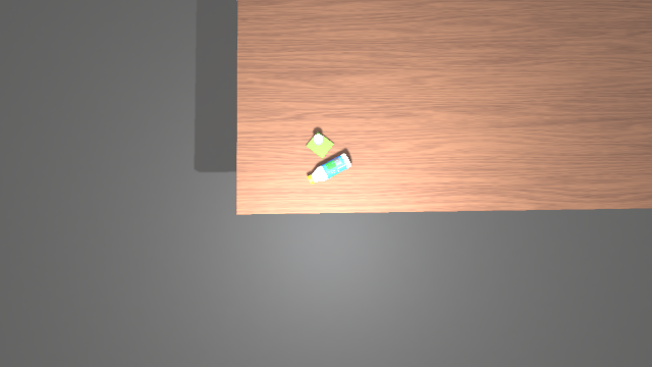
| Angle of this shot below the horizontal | 85° |
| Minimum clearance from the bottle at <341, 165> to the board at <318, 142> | 0.022 m |
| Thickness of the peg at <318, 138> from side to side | 0.030 m |
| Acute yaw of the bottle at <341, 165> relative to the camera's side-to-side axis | 29° |
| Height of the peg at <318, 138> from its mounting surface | 0.032 m |
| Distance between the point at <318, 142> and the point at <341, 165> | 0.105 m |
